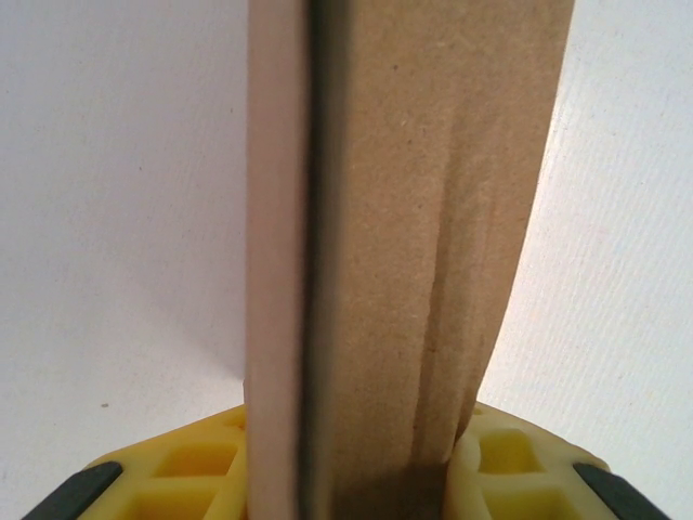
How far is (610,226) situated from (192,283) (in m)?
0.17

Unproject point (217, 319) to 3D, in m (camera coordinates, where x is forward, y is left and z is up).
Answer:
(0.160, 0.047, -0.022)

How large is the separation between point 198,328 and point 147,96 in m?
0.08

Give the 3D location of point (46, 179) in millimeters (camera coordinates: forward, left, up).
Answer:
(141, 99, 27)

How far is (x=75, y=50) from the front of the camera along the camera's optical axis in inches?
5.31

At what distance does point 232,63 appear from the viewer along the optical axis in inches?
5.66

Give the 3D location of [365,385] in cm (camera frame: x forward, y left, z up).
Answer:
(6.4, -0.3, -1.9)

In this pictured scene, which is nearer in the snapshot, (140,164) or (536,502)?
(536,502)

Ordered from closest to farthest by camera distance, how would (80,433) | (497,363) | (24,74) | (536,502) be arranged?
(536,502) < (24,74) < (80,433) < (497,363)

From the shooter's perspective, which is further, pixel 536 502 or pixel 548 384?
pixel 548 384

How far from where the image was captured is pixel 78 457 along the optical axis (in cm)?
16.2

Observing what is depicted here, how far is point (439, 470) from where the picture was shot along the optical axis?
7.2 centimetres

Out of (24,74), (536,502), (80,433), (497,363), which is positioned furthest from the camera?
(497,363)

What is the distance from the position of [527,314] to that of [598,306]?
3.5 centimetres

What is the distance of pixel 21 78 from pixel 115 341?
0.303ft

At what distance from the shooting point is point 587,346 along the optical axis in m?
0.19

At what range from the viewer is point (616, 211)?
18.0cm

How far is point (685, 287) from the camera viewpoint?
7.66 inches

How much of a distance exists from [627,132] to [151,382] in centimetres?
21.5

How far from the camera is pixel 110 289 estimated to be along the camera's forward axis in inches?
5.96

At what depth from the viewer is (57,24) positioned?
13.3 centimetres

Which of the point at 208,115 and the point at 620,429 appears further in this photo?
the point at 620,429

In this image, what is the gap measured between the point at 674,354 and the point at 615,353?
33 mm
